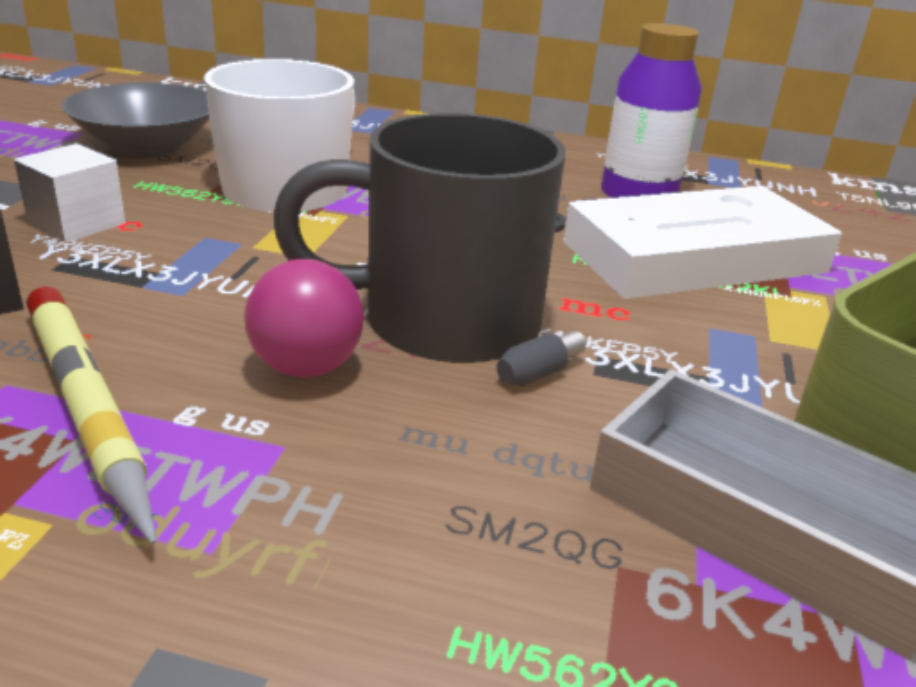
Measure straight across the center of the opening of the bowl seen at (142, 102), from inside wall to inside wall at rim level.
83 mm
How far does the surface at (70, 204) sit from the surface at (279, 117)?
105 mm
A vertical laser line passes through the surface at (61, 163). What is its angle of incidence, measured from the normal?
0 degrees
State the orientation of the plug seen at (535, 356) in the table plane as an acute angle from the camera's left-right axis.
39 degrees
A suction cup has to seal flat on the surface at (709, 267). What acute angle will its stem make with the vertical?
90 degrees
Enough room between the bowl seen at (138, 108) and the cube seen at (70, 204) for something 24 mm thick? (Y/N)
Y
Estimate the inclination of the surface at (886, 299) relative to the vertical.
0 degrees
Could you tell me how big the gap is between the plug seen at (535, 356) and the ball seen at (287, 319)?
51 mm
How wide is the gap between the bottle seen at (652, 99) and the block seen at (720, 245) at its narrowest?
31 mm
